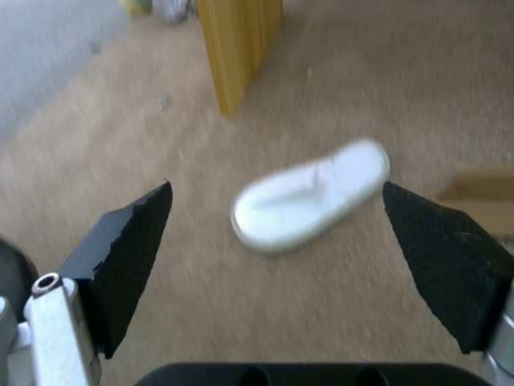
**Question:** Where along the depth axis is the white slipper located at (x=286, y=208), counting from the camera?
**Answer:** 384 mm.

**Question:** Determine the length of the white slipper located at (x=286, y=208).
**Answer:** 260 mm.

